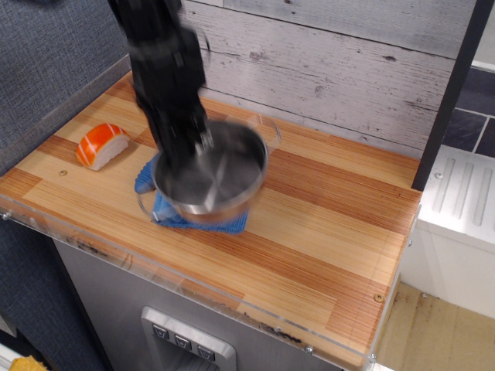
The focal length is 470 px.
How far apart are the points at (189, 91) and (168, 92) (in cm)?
2.0
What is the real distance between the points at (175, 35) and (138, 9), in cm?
3.8
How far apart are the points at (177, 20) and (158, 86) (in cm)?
5.2
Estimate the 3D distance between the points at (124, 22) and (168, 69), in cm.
4.7
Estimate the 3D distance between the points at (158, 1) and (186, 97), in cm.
7.6
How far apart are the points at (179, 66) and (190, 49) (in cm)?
1.6
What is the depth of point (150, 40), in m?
0.35
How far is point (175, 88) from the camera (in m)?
0.38
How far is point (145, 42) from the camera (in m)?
0.36
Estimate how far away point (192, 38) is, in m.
0.37
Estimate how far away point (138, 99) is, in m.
0.43
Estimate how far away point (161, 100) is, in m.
0.38
